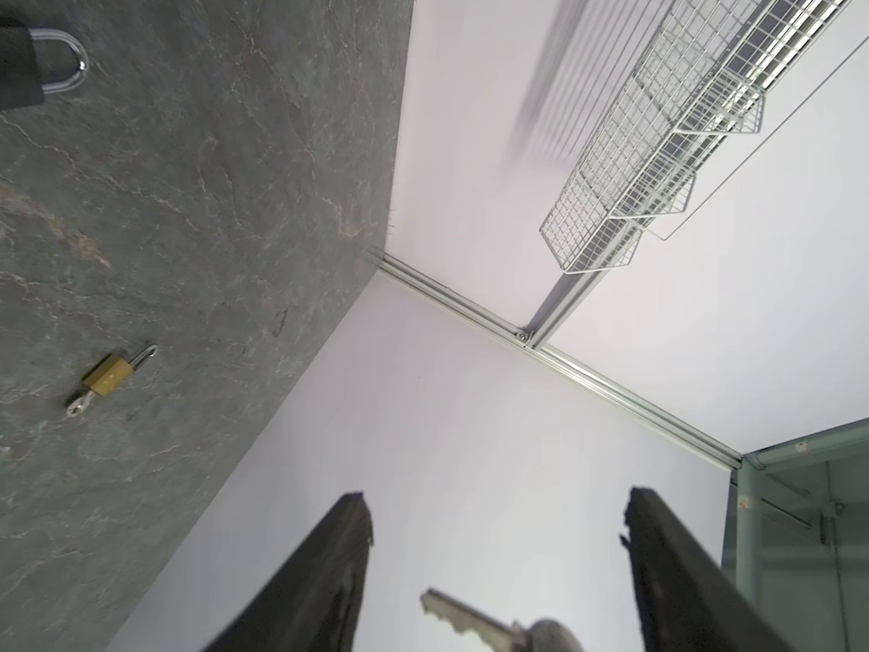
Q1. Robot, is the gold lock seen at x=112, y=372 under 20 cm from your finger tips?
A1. nope

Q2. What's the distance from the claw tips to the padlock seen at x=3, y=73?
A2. ~24.9 cm

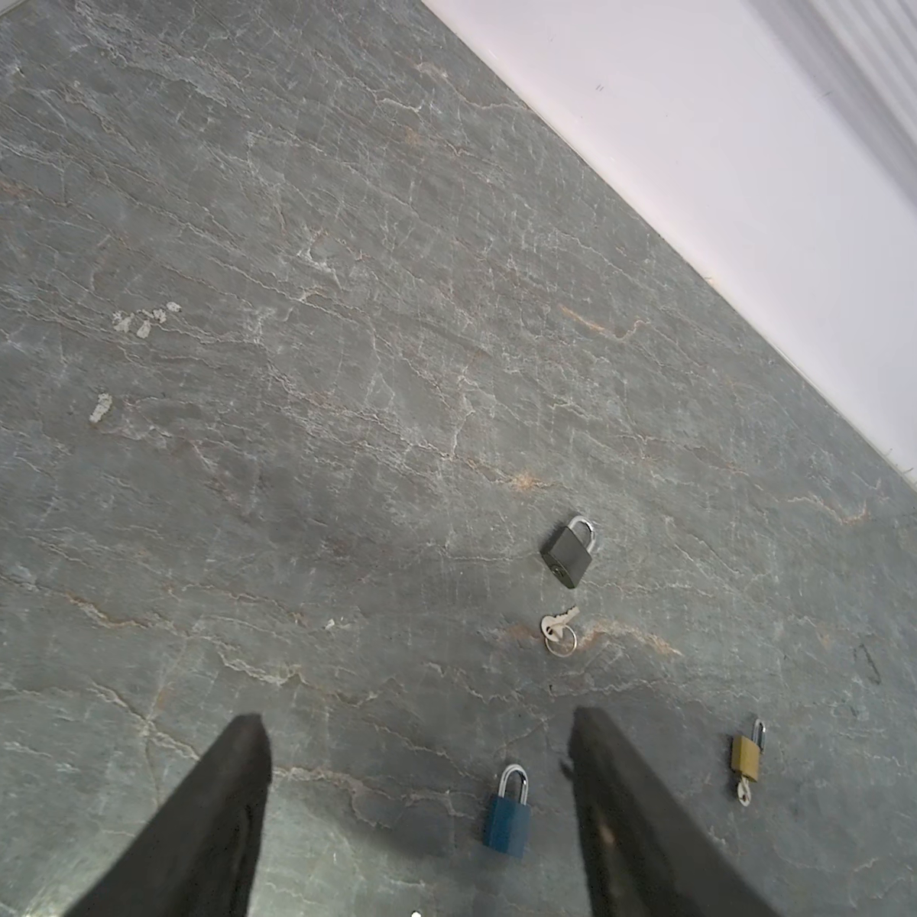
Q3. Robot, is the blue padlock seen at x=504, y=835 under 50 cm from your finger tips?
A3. yep

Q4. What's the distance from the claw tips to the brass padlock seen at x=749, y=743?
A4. ~44.0 cm

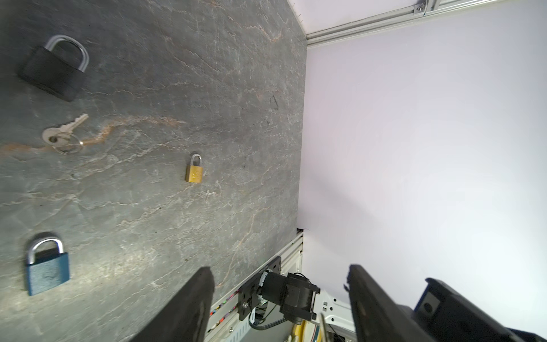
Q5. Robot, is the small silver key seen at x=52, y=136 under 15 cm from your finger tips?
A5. nope

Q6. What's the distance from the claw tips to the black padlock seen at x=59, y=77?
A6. ~23.5 cm

